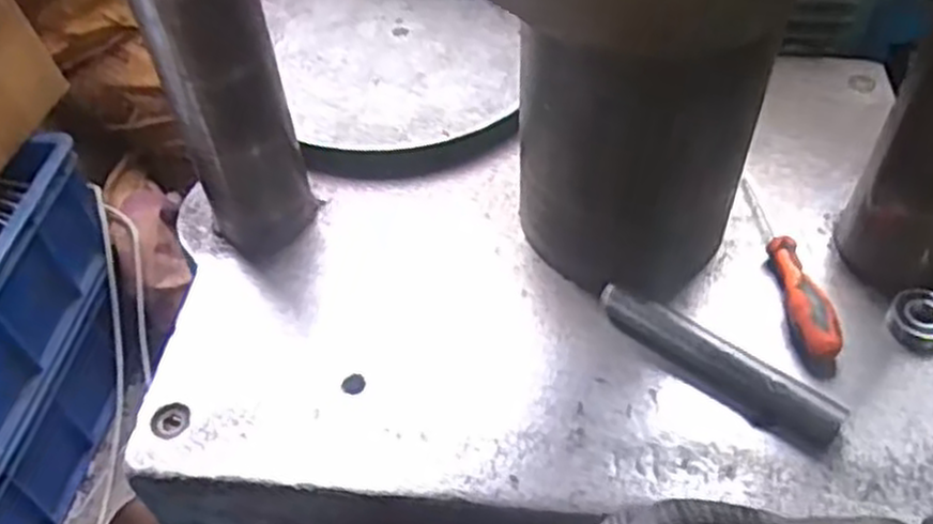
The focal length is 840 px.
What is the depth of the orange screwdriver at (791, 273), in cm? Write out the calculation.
Opposite edges: (741, 179), (836, 358)
Real size parallel to the image plane ≈ 12.2 cm
Size in pixels = √((836 − 741)² + (358 − 179)²) = 203 px
Distance = focal length × real size ÷ size in pixels = 840 × 12.2 ÷ 203 = 50.5 cm
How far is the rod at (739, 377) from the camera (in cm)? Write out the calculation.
Opposite edges: (600, 300), (838, 435)
Real size parallel to the image plane ≈ 14.9 cm
Size in pixels = √((838 − 600)² + (435 − 300)²) = 274 px
Distance = focal length × real size ÷ size in pixels = 840 × 14.9 ÷ 274 = 45.7 cm
